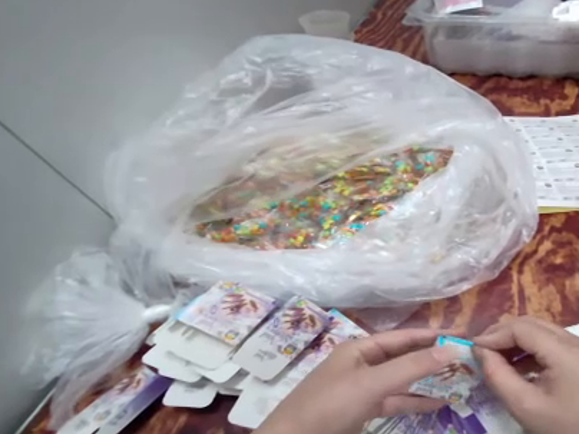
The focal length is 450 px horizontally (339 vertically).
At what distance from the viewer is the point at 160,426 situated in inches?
16.27

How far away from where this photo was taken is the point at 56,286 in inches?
17.39

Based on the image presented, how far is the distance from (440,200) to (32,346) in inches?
15.19

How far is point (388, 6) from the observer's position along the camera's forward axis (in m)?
1.183

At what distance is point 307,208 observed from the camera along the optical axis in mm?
541

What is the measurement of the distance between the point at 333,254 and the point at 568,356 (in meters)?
0.256

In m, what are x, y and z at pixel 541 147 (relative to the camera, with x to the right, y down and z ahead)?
(0.336, -0.131, 0.556)

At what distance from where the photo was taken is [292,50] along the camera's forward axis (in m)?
0.460

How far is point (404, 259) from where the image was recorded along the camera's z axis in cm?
42.1

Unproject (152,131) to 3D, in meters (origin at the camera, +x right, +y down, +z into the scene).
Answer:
(-0.115, -0.102, 0.474)

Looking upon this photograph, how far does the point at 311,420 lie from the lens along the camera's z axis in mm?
240

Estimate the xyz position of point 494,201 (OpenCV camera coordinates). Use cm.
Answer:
(20.1, -2.2, 42.1)

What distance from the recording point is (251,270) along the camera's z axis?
437mm

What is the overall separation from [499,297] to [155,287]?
33.0 cm

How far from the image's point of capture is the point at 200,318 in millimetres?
394

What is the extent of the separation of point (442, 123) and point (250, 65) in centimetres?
19.5
